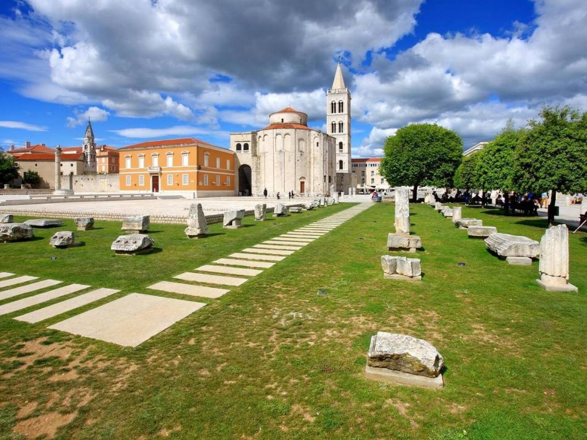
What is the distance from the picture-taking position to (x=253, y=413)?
271 centimetres

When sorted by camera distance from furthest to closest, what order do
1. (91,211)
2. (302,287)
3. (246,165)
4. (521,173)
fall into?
(246,165) → (91,211) → (521,173) → (302,287)

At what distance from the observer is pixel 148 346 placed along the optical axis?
12.4 feet

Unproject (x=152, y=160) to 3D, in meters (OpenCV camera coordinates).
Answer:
(-22.05, -9.34, 50.78)

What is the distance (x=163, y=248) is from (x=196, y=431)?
7870mm

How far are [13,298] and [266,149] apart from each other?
181ft

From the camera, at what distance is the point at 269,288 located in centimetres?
603

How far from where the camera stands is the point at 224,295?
5.66m

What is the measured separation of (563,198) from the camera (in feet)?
121

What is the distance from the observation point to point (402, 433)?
2533 millimetres

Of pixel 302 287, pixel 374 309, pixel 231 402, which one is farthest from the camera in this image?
pixel 302 287

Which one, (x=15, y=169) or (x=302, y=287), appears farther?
(x=15, y=169)

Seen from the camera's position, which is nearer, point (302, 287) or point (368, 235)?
point (302, 287)

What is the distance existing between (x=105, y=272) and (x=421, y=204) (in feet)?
110

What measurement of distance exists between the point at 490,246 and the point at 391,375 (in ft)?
24.2

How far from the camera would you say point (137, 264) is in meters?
7.61

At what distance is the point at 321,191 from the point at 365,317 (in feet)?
178

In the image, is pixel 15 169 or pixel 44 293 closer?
pixel 44 293

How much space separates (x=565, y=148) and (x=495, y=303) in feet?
40.2

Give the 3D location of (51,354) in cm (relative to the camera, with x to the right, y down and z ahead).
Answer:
(-270, 150, 361)

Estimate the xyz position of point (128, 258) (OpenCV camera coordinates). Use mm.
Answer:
(-4209, 974, 8312)

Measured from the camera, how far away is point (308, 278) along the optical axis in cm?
669

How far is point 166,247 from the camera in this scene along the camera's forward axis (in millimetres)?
9776
